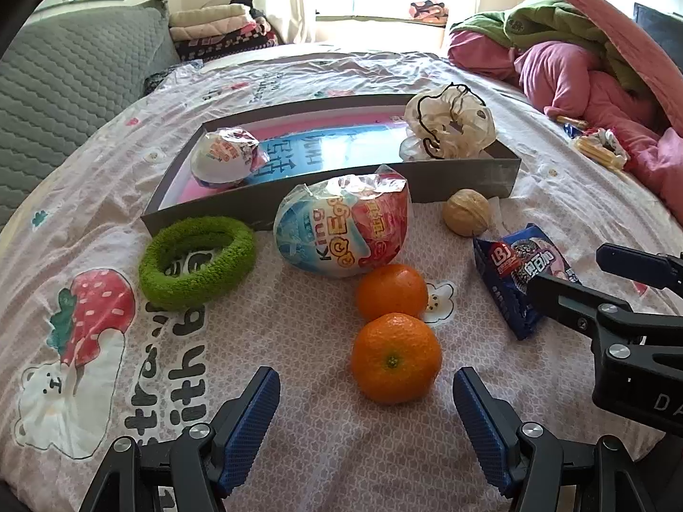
Figure out the length of the big wrapped egg at 343,227. I need it in mm. A rough figure will do. Format: JSON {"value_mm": 74}
Is the bed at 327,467 farther from the camera than the grey tray, or is it the other way around? Format: JSON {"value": "grey tray"}
Looking at this photo, is the cream scrunchie or the smaller wrapped egg at 228,156 farther from where the picture was taken? Format: JSON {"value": "cream scrunchie"}
Tell me which of the big wrapped egg at 343,227 and the walnut is more distant from the lens. Format: JSON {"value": "walnut"}
